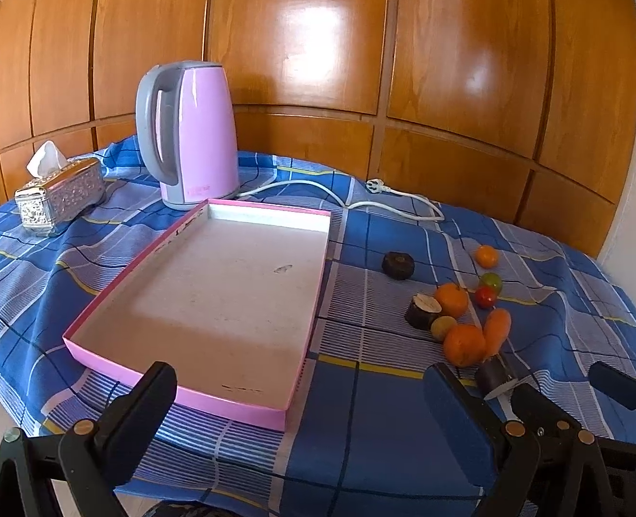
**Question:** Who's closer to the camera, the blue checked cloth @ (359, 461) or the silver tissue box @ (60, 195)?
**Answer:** The blue checked cloth.

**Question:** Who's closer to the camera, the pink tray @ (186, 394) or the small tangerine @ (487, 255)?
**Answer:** The pink tray.

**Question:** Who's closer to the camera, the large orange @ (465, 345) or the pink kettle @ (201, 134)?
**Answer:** The large orange.

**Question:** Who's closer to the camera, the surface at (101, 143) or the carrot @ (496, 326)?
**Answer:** The carrot @ (496, 326).

